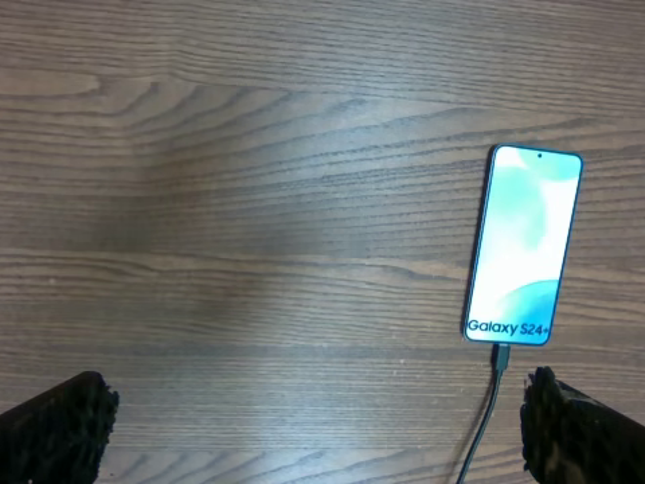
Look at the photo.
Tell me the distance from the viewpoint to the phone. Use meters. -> Estimated at 0.336 meters.
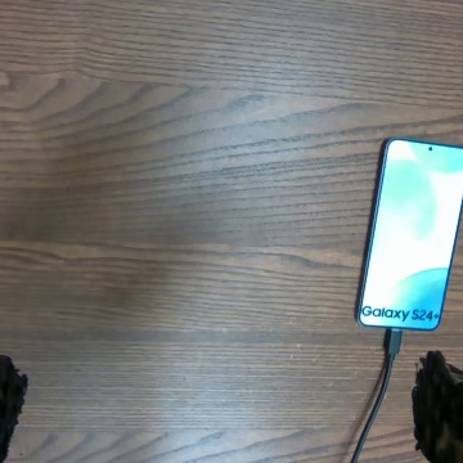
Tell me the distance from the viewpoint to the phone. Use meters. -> Estimated at 0.336 meters.
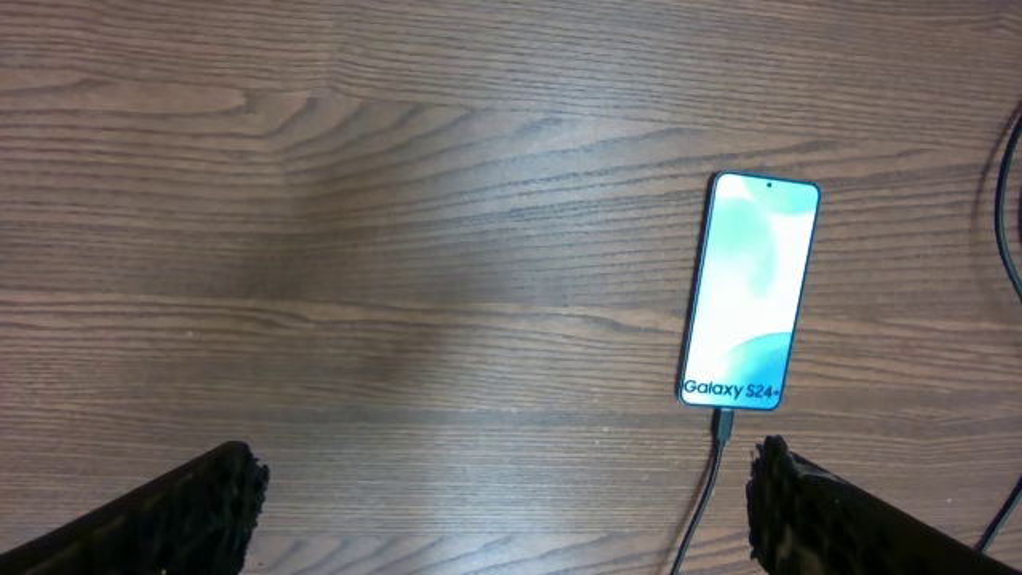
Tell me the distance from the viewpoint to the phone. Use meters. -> Estimated at 0.336 meters.
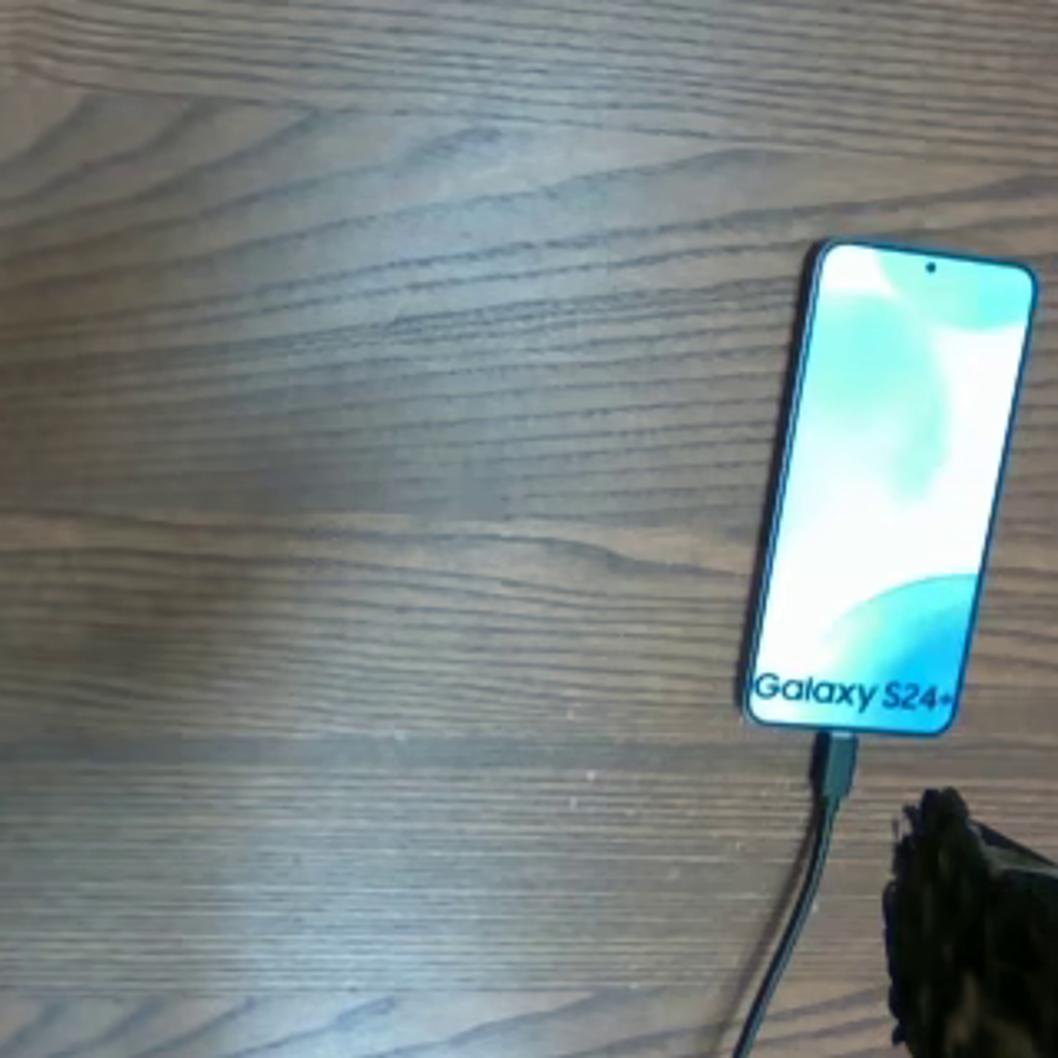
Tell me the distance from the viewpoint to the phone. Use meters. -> Estimated at 0.336 meters.
